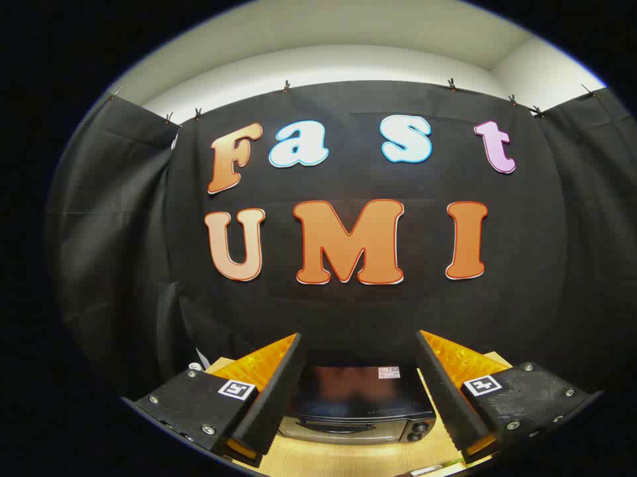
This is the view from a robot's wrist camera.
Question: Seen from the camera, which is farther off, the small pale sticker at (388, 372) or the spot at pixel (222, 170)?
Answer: the spot at pixel (222, 170)

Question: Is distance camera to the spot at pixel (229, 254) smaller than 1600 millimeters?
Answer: yes

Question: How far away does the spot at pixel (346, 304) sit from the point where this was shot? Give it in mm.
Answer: around 684 millimeters

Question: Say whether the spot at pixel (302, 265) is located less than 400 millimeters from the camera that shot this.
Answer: no

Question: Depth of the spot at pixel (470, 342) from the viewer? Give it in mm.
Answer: around 580 millimeters

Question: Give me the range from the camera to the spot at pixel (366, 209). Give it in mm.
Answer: around 671 millimeters

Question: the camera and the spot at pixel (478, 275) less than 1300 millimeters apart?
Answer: yes

